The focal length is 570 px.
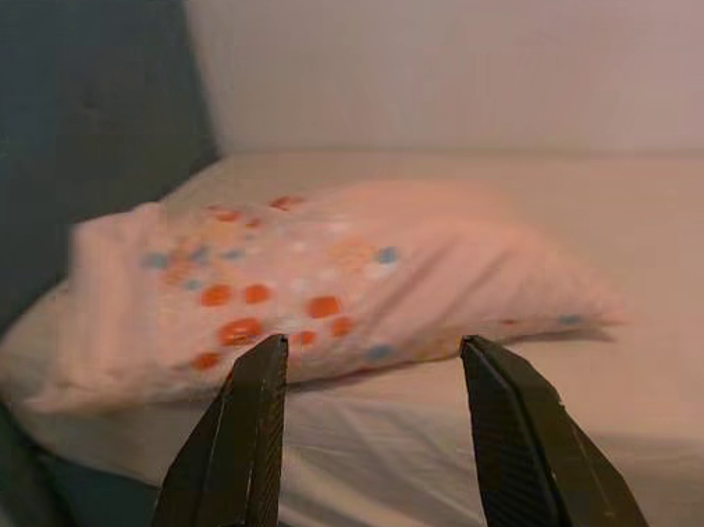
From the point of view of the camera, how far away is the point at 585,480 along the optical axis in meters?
0.073

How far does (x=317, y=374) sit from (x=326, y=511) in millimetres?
195

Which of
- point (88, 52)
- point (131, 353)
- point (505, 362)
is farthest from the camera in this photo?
point (88, 52)

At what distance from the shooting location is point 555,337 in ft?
2.257

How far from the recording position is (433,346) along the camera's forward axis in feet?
2.112

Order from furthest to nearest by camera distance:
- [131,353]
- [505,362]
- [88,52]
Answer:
1. [88,52]
2. [131,353]
3. [505,362]

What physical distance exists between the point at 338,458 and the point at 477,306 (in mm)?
235

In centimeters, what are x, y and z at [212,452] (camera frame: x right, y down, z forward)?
(-1.9, 2.6, 7.5)

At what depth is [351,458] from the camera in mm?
638

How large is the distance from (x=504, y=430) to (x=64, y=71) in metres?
1.005

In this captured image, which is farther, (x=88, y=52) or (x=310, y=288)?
(x=88, y=52)

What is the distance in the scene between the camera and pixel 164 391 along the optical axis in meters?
0.551

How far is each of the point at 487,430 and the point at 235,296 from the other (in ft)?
1.674

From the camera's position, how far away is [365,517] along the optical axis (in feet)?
2.166

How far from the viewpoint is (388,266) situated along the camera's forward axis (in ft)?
2.052

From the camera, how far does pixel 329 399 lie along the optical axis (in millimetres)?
636

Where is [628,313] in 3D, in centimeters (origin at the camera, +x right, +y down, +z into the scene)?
(32.6, 6.0, 68.2)

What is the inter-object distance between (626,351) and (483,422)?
638 millimetres

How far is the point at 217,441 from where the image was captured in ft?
0.253

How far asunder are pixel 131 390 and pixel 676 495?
0.546 metres

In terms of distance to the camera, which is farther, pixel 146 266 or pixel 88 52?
pixel 88 52

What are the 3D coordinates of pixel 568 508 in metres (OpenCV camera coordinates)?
(0.027, 0.030, 0.070)
